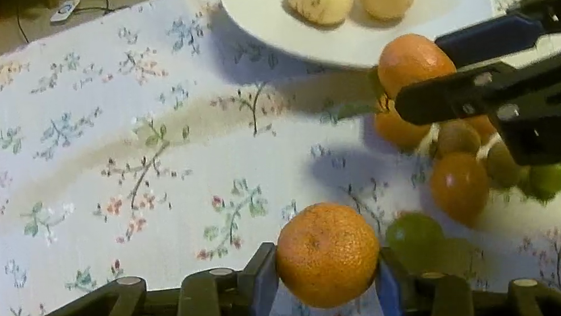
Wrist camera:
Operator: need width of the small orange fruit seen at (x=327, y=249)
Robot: Close to 3.6 cm.
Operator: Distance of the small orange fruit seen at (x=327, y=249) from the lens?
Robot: Depth: 13.8 cm.
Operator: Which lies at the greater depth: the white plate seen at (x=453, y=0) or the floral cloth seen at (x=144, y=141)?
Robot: That would be the white plate.
